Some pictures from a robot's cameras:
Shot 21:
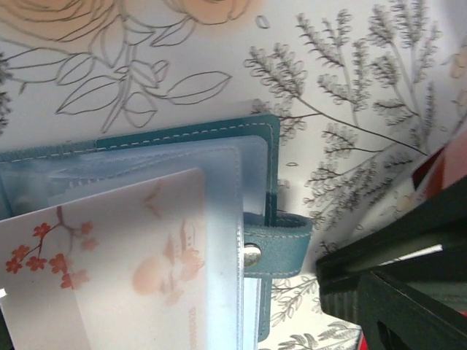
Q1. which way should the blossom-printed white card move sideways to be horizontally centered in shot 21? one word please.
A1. right

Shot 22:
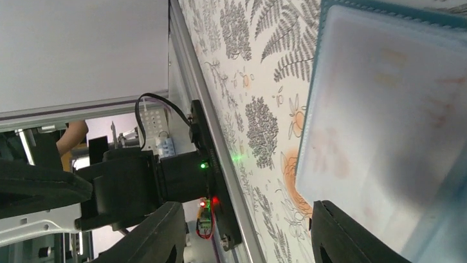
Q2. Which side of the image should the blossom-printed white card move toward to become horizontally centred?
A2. left

